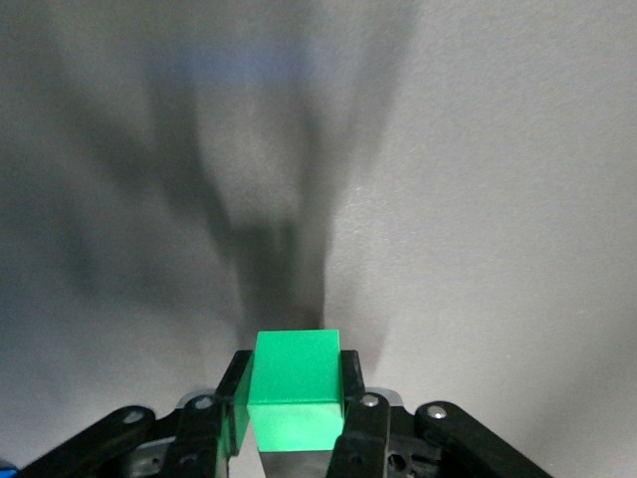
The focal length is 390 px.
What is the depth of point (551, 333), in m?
0.217
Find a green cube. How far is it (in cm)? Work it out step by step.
Position in the image: (295, 402)
Edges: (293, 330), (297, 450)
Size in the image = sqrt((297 - 293)^2 + (450 - 330)^2) = 120 px
Physical size ≈ 4.5 cm
Distance = focal length * physical size / size in the image = 390 * 4.5 / 120 = 14.6 cm
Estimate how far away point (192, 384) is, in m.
0.232
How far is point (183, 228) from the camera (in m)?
0.166
